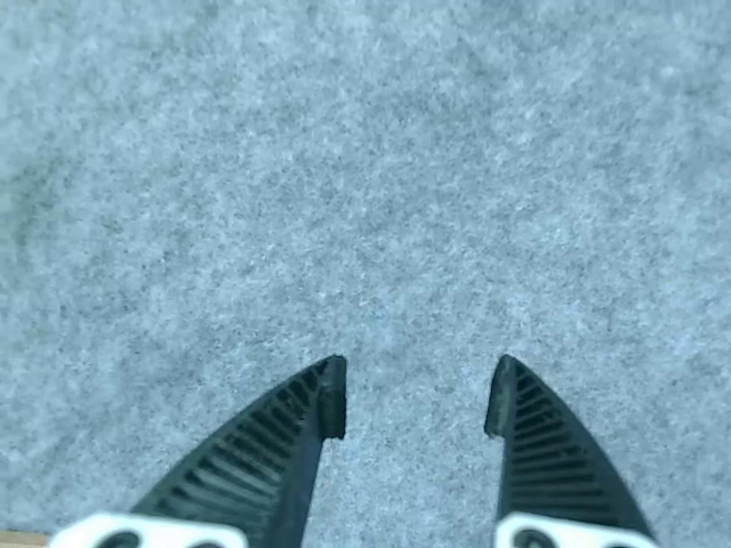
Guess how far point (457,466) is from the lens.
17.0 centimetres

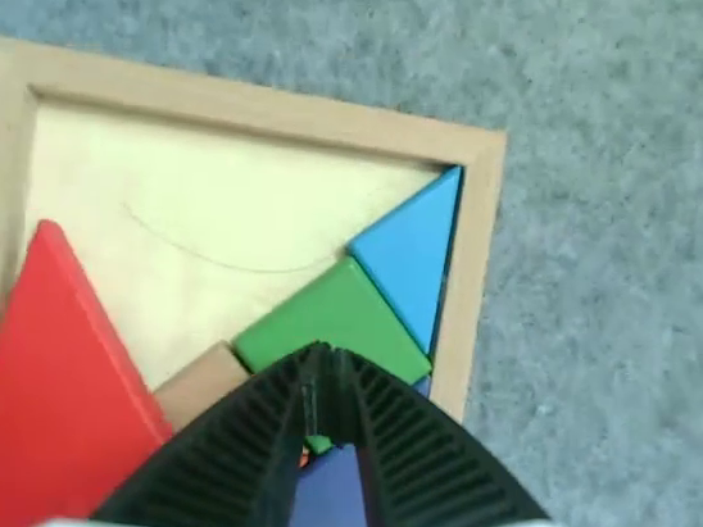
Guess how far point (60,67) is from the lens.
13.5 centimetres

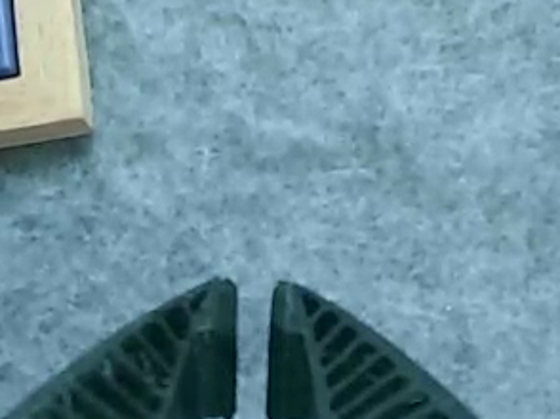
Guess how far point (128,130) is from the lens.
15.8 centimetres

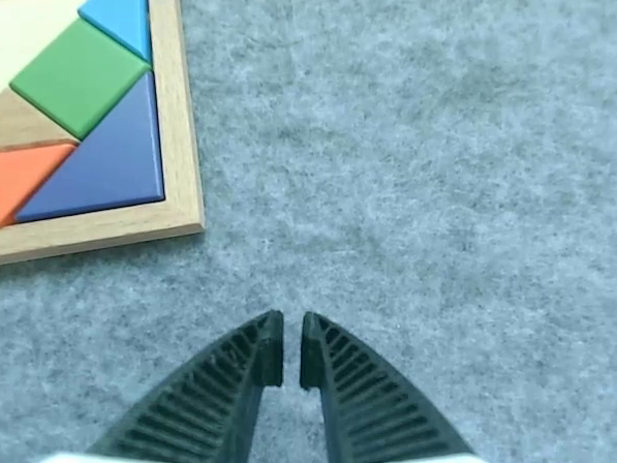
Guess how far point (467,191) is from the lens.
16.0 centimetres

